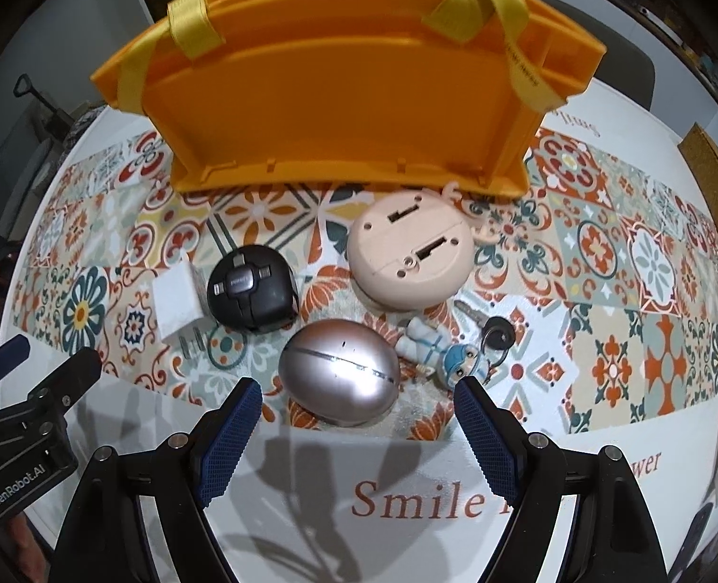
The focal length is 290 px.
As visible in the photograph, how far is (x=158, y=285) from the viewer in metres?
0.162

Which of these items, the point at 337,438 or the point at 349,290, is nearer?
the point at 337,438

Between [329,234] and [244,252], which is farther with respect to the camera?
[329,234]

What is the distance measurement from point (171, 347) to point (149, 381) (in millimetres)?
32

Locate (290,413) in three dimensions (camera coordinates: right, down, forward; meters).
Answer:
(-0.040, 0.070, 0.155)

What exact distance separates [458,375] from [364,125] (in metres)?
0.152

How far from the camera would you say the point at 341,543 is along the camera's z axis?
0.413ft

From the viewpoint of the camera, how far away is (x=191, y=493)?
0.167 ft

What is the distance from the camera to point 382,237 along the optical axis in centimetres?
15.2

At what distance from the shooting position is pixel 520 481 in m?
0.057

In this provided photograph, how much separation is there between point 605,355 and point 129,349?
0.358m

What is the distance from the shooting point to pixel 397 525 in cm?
12.9

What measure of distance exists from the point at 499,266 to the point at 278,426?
0.172 metres

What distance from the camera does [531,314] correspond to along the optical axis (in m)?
0.167

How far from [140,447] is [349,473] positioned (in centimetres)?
15.6

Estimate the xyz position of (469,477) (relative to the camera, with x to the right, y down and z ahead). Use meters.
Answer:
(0.065, 0.108, 0.137)

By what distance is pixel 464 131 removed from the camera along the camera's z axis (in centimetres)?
15.1

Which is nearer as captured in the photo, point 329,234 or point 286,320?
point 286,320

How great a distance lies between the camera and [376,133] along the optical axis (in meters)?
0.164

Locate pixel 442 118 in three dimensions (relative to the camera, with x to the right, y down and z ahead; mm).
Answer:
(49, -101, 144)

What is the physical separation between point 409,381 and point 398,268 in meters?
0.064
